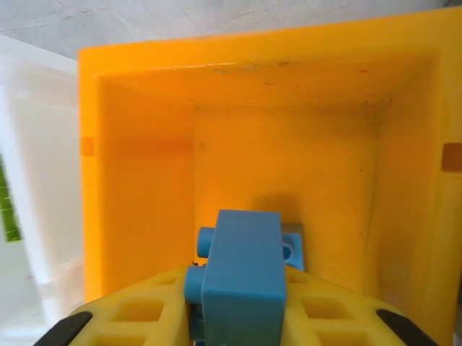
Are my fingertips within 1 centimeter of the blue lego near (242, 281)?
no
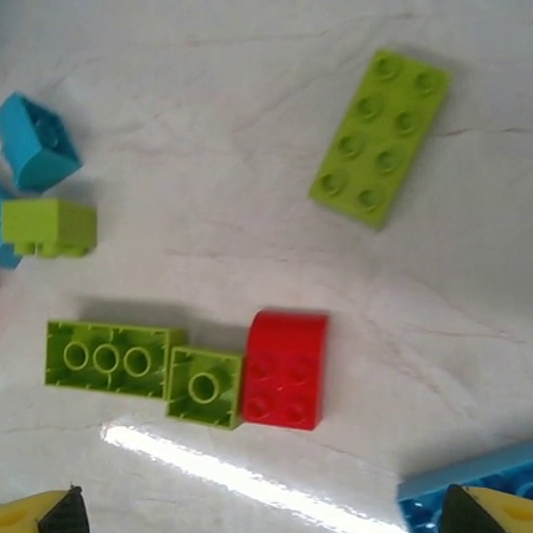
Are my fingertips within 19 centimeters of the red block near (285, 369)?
yes
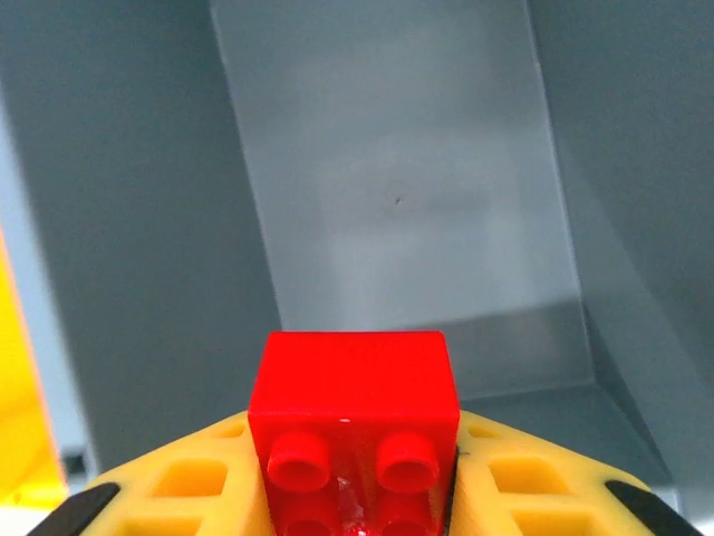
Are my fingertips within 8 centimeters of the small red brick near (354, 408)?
yes
